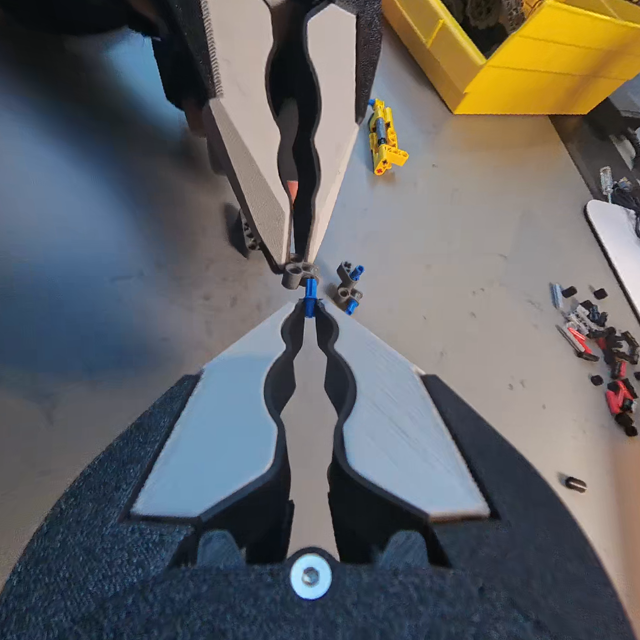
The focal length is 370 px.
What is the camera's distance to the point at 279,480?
7.0cm

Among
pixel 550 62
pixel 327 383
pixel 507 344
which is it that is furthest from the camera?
pixel 550 62

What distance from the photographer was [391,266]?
25.2 cm

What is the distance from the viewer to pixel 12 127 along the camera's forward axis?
0.198 m

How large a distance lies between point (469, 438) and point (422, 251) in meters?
0.212

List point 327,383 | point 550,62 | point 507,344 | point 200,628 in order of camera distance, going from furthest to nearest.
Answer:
point 550,62
point 507,344
point 327,383
point 200,628

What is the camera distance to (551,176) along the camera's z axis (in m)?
0.395

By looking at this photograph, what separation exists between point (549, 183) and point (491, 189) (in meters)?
0.093

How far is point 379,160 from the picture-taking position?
284 mm

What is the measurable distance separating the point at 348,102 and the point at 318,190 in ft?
0.130

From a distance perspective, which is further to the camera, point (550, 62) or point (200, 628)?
point (550, 62)

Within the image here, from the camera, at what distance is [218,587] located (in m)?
0.048

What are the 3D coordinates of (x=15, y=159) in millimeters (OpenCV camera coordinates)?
(-155, -81, 190)

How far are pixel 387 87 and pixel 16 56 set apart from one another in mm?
283

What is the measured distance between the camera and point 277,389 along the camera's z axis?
9.7cm

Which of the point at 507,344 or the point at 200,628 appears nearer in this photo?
the point at 200,628

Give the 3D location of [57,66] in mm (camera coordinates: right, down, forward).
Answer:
(-157, -151, 227)

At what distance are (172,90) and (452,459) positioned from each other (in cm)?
17.3

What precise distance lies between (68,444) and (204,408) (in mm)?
98

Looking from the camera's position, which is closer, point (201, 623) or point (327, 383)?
point (201, 623)

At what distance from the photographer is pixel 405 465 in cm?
7.1

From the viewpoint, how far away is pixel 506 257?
0.305 meters

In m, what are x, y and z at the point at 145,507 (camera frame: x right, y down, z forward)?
(-0.030, 0.033, 0.062)
